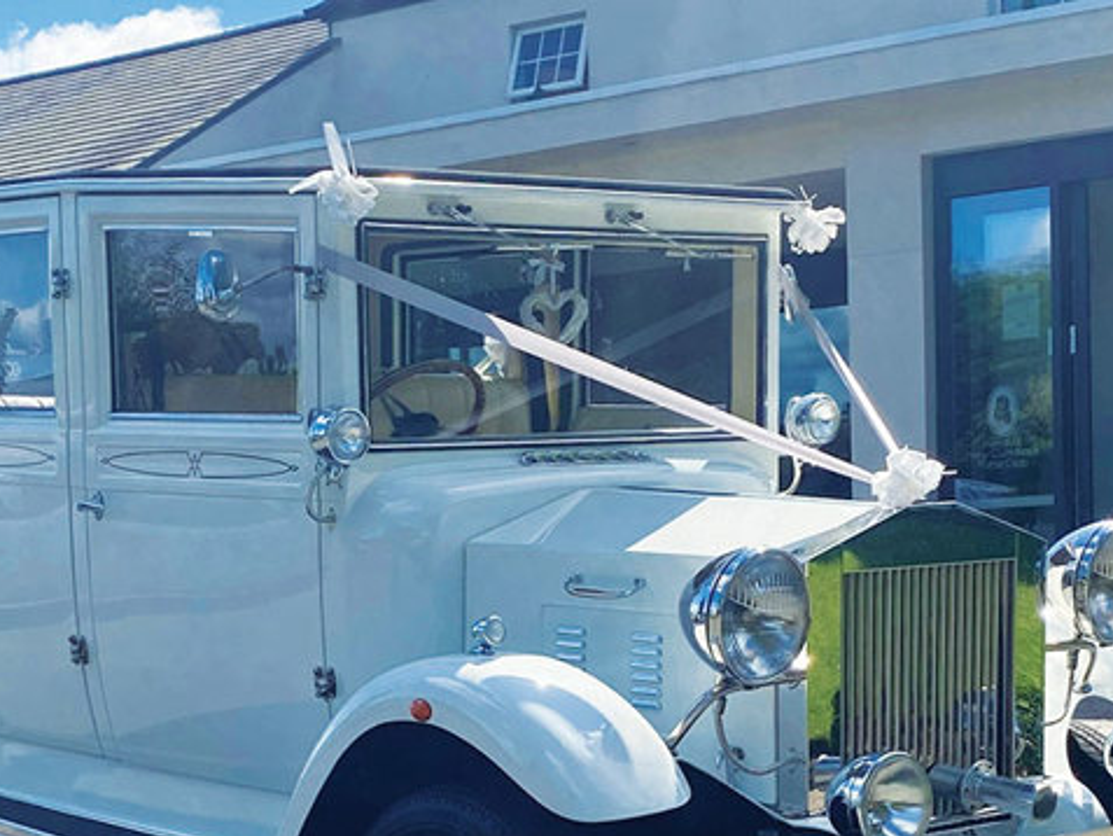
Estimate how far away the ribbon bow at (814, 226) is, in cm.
549.2
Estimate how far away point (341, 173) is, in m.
4.63
